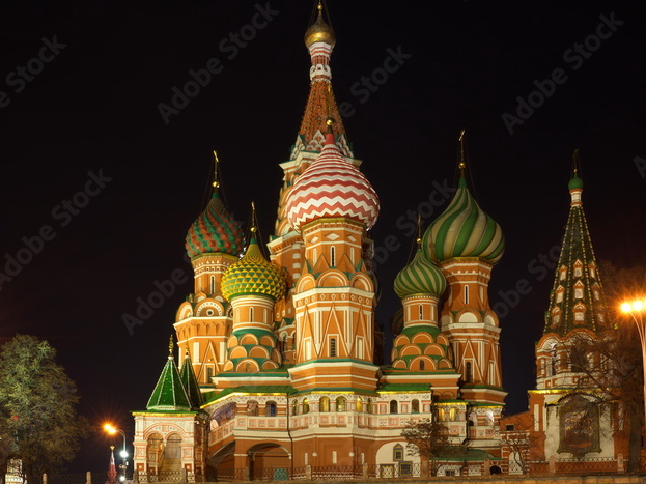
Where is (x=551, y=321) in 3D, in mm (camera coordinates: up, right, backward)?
(-4428, 12609, -58969)

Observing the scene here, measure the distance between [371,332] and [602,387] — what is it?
58.3ft

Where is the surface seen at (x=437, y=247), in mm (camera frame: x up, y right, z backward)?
(-307, 6577, -61380)

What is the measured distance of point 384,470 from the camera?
47.3m

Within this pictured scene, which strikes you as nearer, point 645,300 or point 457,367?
point 645,300

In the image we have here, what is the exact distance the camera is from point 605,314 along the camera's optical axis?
5671cm

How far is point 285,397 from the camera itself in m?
53.7

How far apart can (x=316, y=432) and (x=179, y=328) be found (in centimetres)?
1630

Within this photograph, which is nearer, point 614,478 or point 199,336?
point 614,478

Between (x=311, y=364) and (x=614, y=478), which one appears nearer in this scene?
(x=614, y=478)

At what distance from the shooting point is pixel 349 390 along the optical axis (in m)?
52.1

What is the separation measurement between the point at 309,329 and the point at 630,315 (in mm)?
18677

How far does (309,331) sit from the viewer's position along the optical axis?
5339 centimetres

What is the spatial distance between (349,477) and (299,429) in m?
14.8

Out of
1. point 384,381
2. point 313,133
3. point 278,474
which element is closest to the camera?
point 278,474

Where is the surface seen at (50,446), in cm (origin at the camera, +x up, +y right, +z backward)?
(-965, -1289, -4924)

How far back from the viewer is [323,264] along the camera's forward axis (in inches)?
2121

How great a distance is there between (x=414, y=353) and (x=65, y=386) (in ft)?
59.2

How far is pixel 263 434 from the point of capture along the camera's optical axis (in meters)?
53.0

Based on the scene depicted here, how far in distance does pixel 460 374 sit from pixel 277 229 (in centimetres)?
1511

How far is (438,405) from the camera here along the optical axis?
5486 cm

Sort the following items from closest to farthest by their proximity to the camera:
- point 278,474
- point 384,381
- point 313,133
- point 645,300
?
point 645,300
point 278,474
point 384,381
point 313,133

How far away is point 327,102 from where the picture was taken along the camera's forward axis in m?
66.1
